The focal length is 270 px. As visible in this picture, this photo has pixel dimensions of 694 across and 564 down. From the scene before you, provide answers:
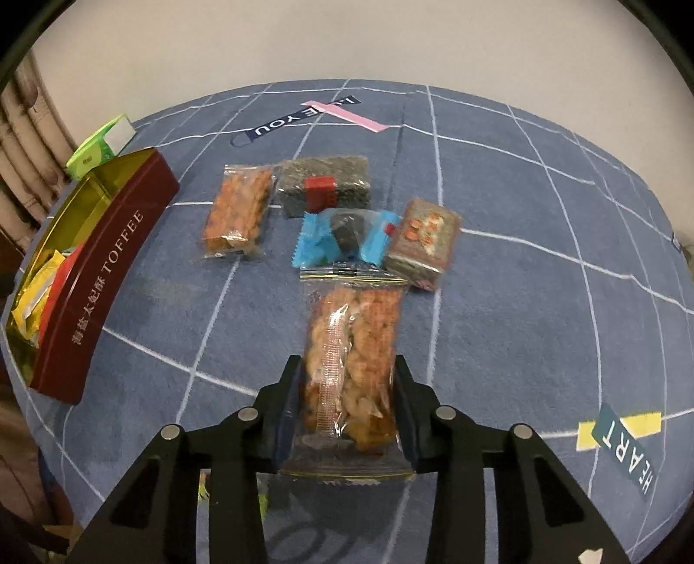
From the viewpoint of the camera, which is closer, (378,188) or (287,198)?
(287,198)

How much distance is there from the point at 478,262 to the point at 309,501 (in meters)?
0.163

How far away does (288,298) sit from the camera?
14.8 centimetres

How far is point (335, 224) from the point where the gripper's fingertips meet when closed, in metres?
0.074

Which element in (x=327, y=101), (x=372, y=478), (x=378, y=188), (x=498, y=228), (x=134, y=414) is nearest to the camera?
(x=372, y=478)

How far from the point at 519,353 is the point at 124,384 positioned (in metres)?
0.246

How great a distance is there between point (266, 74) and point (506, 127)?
376 mm

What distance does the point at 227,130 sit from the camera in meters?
0.257

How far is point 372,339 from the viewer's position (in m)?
0.112

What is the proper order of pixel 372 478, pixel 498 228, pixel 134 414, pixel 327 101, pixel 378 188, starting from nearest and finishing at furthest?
pixel 372 478 → pixel 134 414 → pixel 498 228 → pixel 378 188 → pixel 327 101

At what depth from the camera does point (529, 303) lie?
137 mm

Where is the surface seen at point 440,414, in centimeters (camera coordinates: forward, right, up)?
(7.3, 2.9, -3.7)

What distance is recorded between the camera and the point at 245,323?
0.467 ft

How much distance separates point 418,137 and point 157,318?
0.872ft

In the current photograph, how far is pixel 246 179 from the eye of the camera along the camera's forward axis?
0.176 metres

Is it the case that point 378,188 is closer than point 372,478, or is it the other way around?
point 372,478

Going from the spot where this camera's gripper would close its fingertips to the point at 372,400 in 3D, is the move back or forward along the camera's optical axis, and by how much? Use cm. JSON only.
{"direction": "back", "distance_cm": 3.1}

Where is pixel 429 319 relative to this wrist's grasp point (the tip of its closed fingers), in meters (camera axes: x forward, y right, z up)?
(0.008, 0.043, 0.023)

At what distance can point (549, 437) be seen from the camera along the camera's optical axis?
9.9 centimetres

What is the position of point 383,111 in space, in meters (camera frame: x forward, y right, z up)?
(0.246, 0.042, 0.204)

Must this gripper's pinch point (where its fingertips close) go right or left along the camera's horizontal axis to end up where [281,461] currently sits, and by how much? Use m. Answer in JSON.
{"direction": "left", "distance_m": 0.020}

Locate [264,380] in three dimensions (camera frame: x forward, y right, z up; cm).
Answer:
(12.7, -4.1, -4.3)

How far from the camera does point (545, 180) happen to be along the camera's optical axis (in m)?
0.191

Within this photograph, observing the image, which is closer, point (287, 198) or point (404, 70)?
point (287, 198)

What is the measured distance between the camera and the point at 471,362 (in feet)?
0.410

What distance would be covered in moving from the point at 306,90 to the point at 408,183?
0.834 feet

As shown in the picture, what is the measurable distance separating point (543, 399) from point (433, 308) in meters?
0.086
